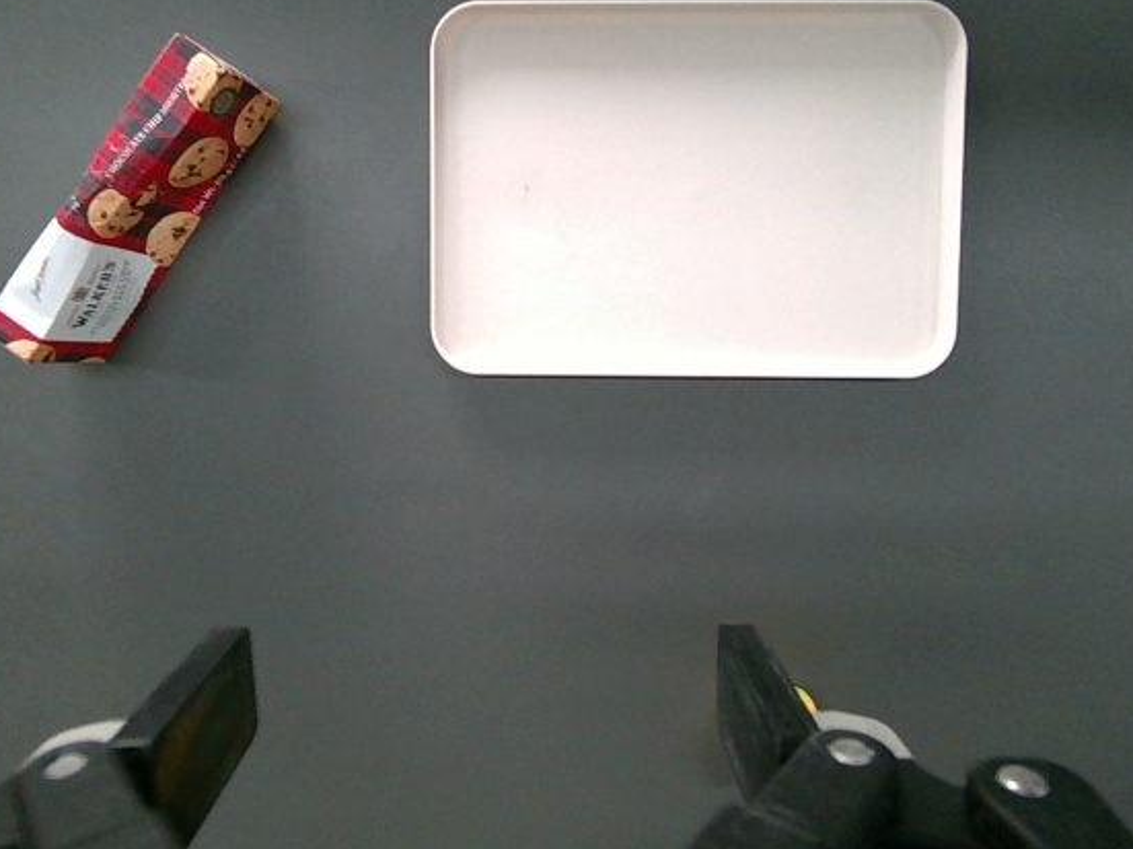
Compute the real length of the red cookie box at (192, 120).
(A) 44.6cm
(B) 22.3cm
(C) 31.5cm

B

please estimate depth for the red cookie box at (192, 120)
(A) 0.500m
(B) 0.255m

A

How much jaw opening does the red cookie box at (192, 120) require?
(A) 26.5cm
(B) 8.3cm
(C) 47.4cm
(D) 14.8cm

B

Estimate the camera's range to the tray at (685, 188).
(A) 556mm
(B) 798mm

A

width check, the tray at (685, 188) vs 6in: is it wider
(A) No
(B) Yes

B

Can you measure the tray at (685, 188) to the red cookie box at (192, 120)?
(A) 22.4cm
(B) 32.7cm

B

